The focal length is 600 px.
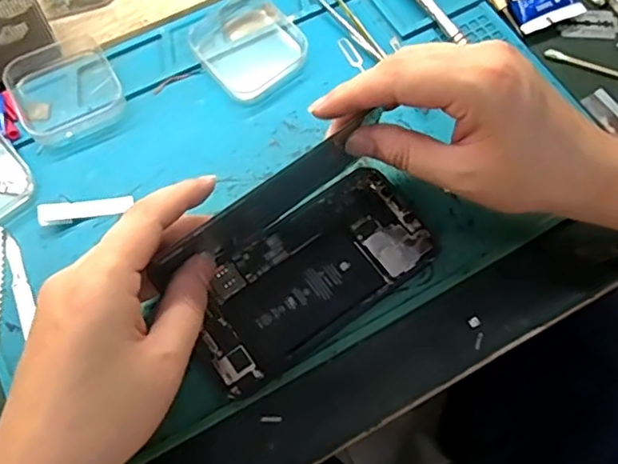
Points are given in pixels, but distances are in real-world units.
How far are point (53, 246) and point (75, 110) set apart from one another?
3.58 inches

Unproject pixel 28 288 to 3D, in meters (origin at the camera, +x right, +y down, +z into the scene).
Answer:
(-0.157, 0.032, 0.336)

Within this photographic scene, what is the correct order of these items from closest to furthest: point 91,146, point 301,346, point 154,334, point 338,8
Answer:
point 154,334
point 301,346
point 91,146
point 338,8

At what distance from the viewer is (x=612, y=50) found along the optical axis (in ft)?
1.323

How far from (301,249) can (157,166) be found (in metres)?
0.105

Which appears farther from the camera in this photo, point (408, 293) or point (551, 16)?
point (551, 16)

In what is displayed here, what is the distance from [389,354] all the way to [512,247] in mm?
93

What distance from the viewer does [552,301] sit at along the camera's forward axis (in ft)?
1.117

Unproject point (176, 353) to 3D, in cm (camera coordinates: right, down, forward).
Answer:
(-5.7, 5.2, 25.8)

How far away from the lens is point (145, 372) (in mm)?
245

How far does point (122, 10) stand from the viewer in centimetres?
42.0

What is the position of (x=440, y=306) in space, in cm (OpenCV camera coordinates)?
(7.3, 4.1, 33.5)

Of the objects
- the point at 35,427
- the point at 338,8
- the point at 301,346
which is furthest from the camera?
the point at 338,8

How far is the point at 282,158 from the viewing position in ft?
1.216

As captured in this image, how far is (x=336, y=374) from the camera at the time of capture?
0.323 m

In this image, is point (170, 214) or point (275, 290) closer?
point (170, 214)

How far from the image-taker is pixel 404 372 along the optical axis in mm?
324

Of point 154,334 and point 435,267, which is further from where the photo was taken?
point 435,267

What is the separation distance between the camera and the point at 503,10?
0.412m

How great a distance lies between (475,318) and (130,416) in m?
0.190

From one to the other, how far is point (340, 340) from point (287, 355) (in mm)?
30

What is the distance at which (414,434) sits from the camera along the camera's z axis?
101.1 cm

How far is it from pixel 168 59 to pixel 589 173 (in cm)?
26.5
